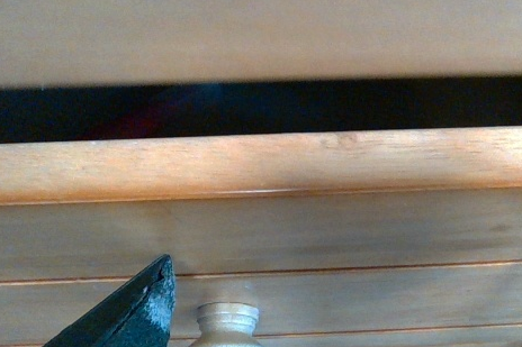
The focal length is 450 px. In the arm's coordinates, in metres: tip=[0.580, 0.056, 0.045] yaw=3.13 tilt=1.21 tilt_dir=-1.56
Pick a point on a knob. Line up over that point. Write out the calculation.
Knob: at (226, 345)
Spot straight below the gripper: (346, 265)
Error right in the picture ≈ -0.030 m
Error up in the picture ≈ -0.010 m
Picture right, in the arm's axes = (cos(yaw), sin(yaw)) = (cos(3.13), sin(3.13)) = (-1.000, 0.012)
Picture up, in the arm's axes = (-sin(yaw), cos(yaw)) = (-0.012, -1.000)
Move = error right · picture right + error up · picture up = -0.030 · (-1.000, 0.012) + (-0.010) · (-0.012, -1.000) = (0.030, 0.010) m
Goal = tip + move = (0.580, 0.056) + (0.030, 0.010) = (0.610, 0.066) m
Length of the move = √(0.030² + 0.010²) = 0.032 m
Lined up before the move (within 0.02 m)? 0.032 ≥ 0.02, so no
